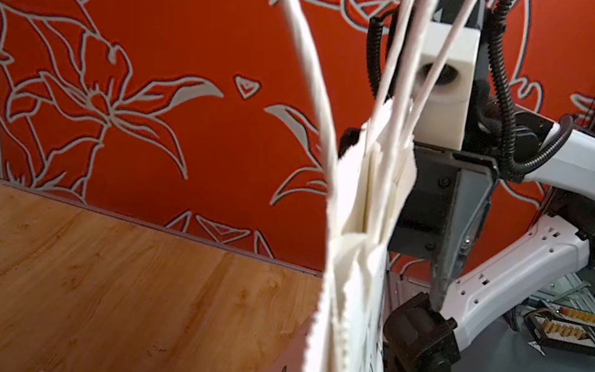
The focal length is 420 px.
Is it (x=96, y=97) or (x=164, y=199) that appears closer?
(x=96, y=97)

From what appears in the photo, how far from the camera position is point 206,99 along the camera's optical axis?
2.497 feet

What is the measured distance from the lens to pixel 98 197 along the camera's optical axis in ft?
2.835

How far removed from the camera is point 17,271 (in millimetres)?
601

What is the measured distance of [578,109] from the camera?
2.201 ft

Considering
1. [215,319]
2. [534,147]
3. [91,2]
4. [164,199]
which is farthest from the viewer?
[164,199]

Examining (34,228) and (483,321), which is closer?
(483,321)

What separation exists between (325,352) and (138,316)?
0.555m

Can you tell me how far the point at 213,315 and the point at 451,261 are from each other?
1.453 ft

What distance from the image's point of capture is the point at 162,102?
776 mm

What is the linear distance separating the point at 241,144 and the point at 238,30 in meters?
0.176

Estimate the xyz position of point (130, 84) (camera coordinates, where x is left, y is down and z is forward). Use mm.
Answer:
(283, -159, 772)

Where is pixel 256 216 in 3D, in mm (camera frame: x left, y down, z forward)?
(77, 58, 829)

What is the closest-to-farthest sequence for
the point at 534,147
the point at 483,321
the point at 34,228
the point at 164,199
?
1. the point at 534,147
2. the point at 483,321
3. the point at 34,228
4. the point at 164,199

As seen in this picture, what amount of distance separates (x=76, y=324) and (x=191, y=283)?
0.165 metres

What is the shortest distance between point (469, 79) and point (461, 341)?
0.332 meters

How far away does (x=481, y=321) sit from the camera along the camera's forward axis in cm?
46.7

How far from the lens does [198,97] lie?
762 millimetres

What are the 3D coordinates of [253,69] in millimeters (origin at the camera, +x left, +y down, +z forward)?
(69, -178, 730)

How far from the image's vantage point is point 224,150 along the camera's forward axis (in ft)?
2.594

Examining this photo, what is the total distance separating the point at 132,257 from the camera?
68.1 cm

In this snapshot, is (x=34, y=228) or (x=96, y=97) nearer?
(x=34, y=228)

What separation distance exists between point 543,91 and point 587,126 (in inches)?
3.90
